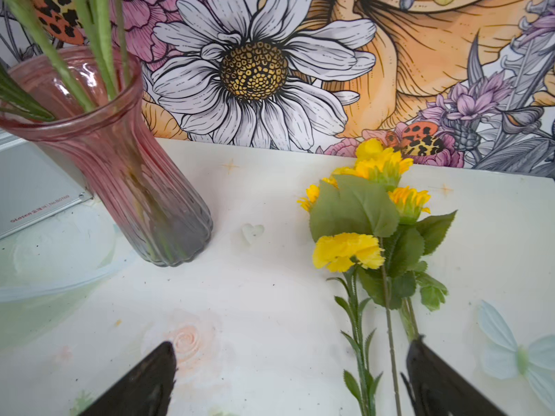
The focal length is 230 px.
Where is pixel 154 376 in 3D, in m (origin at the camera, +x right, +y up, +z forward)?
(-0.041, -0.053, 0.080)

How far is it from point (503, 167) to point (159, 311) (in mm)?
626

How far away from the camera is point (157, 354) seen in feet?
0.28

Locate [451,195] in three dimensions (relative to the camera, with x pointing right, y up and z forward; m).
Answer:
(0.296, 0.020, 0.379)

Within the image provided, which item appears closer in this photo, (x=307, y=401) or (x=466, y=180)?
(x=307, y=401)

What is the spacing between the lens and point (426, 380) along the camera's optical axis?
2.97 inches

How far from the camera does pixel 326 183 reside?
305 millimetres

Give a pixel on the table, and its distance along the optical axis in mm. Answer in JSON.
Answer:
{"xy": [250, 306], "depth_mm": 296}

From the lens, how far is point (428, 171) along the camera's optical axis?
1.348 ft

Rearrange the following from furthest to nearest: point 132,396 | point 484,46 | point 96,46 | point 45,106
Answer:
point 484,46, point 45,106, point 96,46, point 132,396

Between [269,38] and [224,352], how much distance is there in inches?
14.66

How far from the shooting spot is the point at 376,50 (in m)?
0.31

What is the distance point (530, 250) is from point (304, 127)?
393 millimetres

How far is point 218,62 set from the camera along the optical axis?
0.35m

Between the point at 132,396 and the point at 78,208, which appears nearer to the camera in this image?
the point at 132,396

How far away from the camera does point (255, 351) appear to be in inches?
10.62

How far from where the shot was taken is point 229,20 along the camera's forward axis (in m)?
0.31

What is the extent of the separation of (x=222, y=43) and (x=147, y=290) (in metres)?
0.33
